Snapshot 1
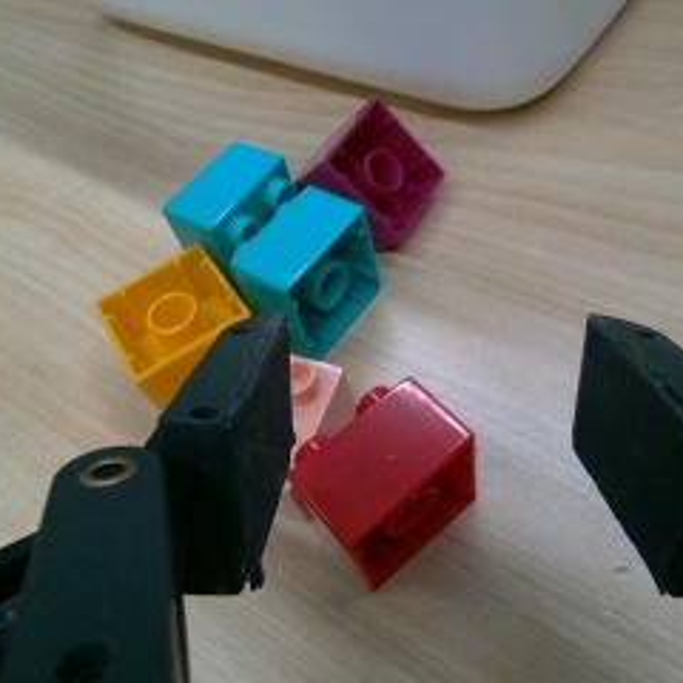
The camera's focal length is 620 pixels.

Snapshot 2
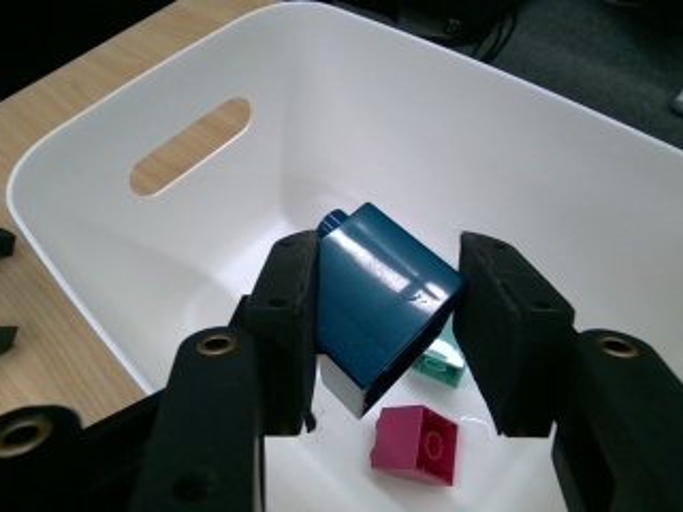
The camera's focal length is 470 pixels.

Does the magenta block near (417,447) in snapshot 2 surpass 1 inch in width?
Yep.
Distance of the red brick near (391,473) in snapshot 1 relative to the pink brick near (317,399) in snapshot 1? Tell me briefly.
1.2 inches
